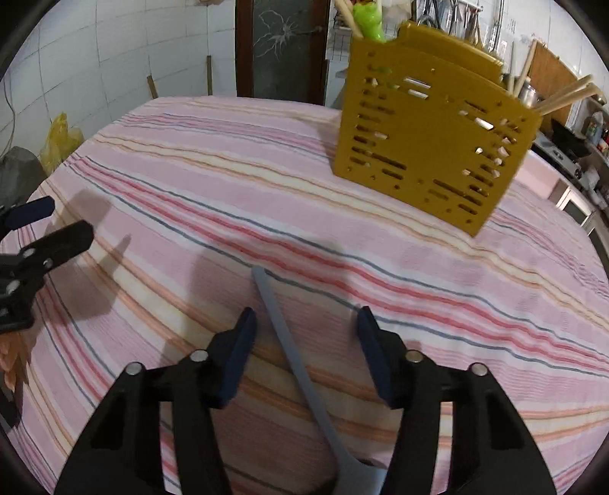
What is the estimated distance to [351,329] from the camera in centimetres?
11.9

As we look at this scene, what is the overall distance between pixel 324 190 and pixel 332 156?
6.2 centimetres

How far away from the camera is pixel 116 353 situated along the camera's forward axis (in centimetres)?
9.5

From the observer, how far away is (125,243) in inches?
5.66

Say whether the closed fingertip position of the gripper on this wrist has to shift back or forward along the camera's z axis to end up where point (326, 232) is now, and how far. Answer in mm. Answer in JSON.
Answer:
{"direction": "forward", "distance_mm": 31}

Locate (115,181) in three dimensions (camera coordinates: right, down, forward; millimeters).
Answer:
(-213, -76, 191)

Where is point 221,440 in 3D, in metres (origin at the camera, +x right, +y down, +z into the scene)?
(-0.040, 0.089, 0.078)

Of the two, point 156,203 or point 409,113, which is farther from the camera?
point 156,203

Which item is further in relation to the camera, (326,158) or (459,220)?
(326,158)

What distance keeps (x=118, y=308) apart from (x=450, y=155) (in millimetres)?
259

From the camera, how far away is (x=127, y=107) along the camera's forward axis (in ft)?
2.643

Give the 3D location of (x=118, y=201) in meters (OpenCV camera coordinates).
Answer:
(-0.183, -0.047, 0.172)

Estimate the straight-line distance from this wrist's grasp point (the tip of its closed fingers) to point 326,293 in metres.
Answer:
0.016

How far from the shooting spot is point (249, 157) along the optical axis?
21.8cm

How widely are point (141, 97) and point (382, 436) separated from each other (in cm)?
155.6

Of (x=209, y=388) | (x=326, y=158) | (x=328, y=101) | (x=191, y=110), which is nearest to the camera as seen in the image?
(x=209, y=388)

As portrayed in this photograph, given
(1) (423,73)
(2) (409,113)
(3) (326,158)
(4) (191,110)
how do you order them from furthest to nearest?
(4) (191,110), (3) (326,158), (2) (409,113), (1) (423,73)

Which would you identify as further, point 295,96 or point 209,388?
point 295,96

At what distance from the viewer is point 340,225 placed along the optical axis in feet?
0.543

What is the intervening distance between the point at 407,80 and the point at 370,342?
0.167 meters

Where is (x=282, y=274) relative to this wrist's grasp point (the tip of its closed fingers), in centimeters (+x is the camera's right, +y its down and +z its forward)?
(-1.4, -2.2, 0.9)

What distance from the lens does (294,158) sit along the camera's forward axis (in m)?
0.220

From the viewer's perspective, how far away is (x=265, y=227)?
0.526ft

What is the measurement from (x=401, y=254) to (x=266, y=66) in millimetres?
1648

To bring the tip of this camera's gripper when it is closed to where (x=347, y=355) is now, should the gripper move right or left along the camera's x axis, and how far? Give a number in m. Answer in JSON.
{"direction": "right", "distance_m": 0.020}

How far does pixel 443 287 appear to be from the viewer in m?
0.136

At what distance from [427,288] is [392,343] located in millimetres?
68
